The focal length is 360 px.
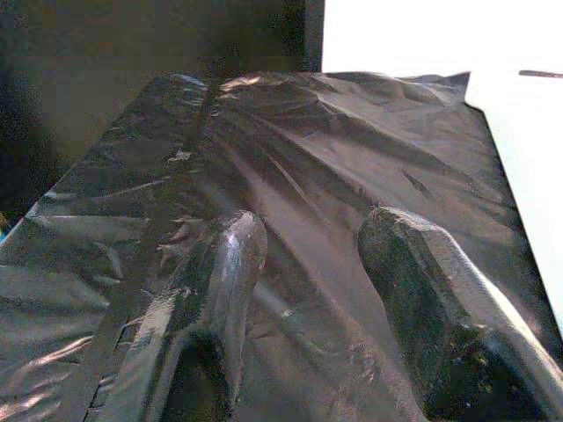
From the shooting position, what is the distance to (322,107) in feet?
1.53

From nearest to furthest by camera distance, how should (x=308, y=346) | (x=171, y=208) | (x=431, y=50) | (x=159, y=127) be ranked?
(x=308, y=346) < (x=171, y=208) < (x=159, y=127) < (x=431, y=50)

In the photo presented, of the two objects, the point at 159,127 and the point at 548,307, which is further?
the point at 159,127

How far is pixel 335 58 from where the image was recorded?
671 mm

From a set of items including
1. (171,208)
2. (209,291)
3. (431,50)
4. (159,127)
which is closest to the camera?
(209,291)

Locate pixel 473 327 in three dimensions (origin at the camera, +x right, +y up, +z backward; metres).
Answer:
(0.030, -0.019, -0.057)

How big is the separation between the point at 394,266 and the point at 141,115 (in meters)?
0.44

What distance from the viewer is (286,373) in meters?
0.21

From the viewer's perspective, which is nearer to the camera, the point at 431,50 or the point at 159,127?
the point at 159,127

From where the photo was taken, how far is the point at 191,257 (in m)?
0.07

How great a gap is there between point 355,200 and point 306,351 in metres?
0.15

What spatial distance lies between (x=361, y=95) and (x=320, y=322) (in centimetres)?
36.5

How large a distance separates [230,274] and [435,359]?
0.135ft

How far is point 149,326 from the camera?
0.06 meters

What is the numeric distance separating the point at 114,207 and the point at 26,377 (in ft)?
0.48

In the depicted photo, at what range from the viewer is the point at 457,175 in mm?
360

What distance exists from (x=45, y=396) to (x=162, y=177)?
205mm

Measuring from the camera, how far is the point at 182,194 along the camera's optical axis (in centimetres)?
33.0

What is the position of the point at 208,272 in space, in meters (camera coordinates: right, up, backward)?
(-0.015, -0.012, -0.069)

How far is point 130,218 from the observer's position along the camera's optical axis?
0.30 m

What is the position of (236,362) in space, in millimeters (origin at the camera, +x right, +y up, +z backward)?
(-10, -31, -72)

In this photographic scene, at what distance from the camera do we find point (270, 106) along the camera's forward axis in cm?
46.6
